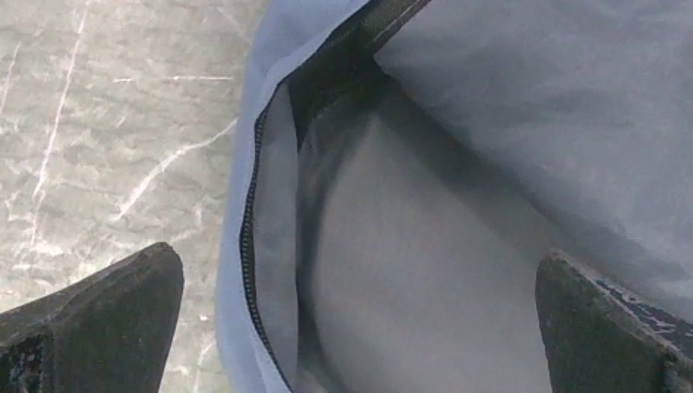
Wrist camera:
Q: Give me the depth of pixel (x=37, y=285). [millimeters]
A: 277 mm
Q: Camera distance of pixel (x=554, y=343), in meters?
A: 0.131 m
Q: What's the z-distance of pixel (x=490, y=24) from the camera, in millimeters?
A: 231 mm
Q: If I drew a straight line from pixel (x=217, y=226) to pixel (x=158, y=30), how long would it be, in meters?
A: 0.093 m
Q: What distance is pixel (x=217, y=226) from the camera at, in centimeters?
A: 29.2 cm
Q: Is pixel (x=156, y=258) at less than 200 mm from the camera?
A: yes
